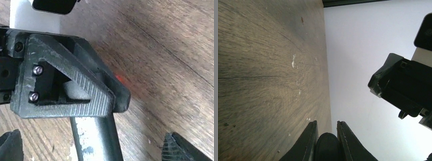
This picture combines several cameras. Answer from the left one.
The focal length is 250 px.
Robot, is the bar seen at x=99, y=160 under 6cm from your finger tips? no
